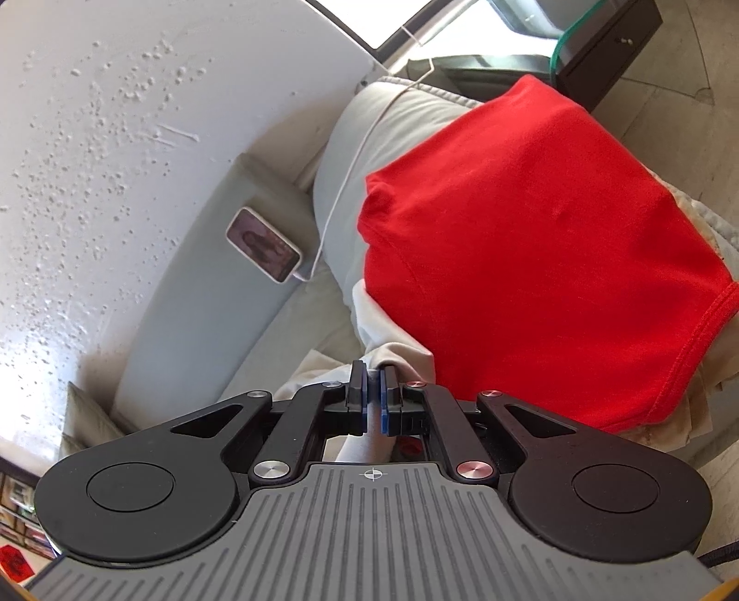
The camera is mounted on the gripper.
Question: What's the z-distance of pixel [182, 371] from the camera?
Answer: Estimated at 29.5 inches.

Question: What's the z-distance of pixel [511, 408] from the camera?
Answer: Estimated at 3.3 inches.

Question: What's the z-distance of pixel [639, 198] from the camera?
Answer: Estimated at 5.0 inches.

